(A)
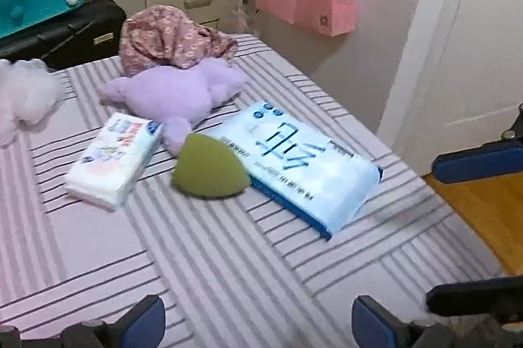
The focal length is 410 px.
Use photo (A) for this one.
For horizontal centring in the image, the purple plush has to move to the right.
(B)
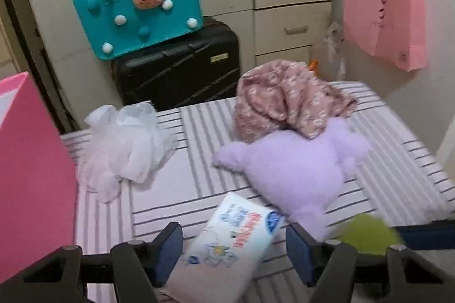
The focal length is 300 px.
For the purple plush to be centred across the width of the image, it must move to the left.
